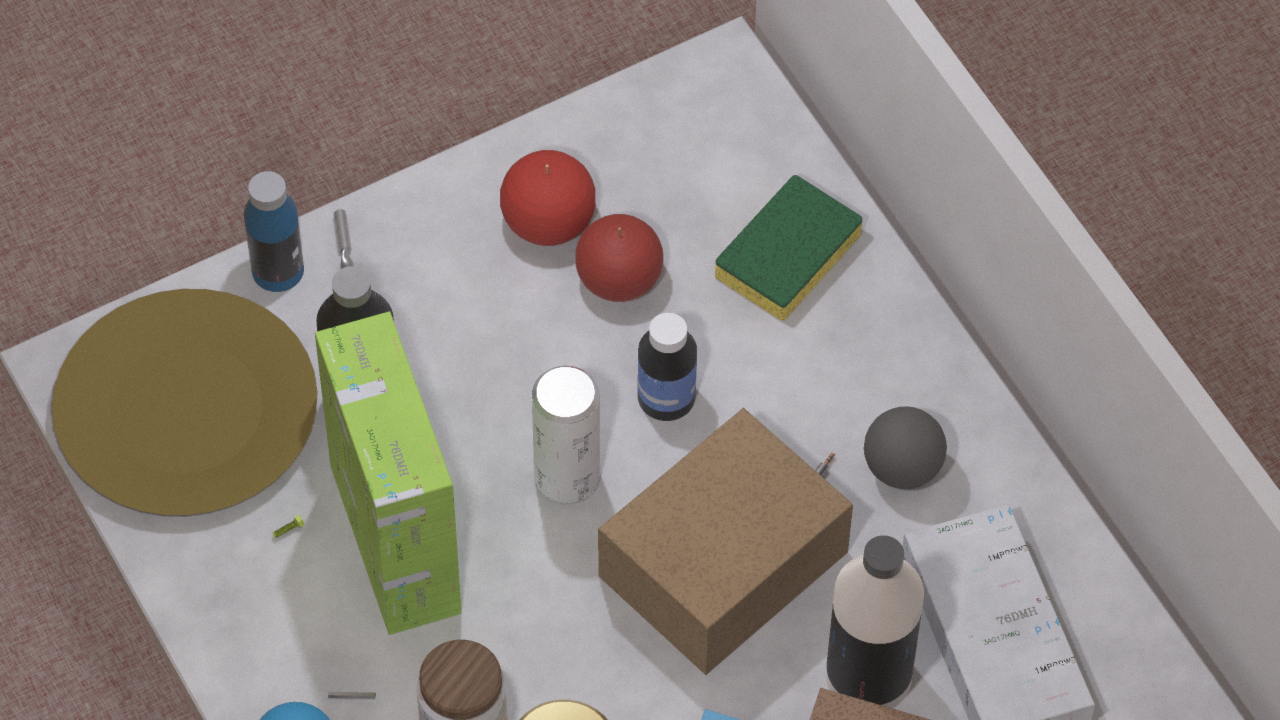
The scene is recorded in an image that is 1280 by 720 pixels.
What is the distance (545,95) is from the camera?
14.773 ft

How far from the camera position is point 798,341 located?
325.2 cm

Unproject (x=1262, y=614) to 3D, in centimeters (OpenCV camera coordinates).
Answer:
(47.6, 19.5, 300.7)

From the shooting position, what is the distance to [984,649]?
306.2cm

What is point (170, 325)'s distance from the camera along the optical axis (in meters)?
3.244

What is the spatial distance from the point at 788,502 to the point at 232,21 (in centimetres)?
166.5

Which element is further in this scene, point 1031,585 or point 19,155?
point 19,155

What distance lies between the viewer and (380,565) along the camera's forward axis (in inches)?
118.73

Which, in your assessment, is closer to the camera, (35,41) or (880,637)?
(880,637)

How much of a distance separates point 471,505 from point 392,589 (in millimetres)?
148

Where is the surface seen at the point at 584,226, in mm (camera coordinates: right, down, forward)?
(-46, -111, 3271)

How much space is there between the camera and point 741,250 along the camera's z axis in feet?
10.718

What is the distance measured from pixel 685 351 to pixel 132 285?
1.359m

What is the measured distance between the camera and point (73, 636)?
4.134 m

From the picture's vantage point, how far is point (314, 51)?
4.533 meters

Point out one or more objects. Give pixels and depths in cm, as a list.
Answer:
- bolt (289, 526): 314.9 cm
- bottle (667, 368): 314.6 cm

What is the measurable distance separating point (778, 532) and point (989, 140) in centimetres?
35.1

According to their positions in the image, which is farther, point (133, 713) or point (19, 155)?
point (19, 155)
